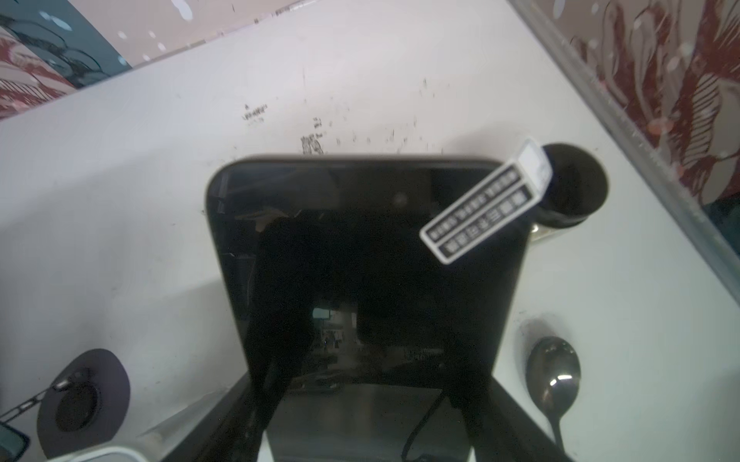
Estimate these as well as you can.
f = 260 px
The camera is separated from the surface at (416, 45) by 31.5 cm.
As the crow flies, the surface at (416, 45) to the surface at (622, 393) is 36.8 cm.
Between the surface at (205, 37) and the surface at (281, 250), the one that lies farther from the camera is the surface at (205, 37).
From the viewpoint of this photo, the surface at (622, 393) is 19.2 cm away.
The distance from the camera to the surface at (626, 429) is 18.6 cm.
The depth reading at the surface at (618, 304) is 21.0 cm.
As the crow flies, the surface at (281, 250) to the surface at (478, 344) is 5.7 cm.
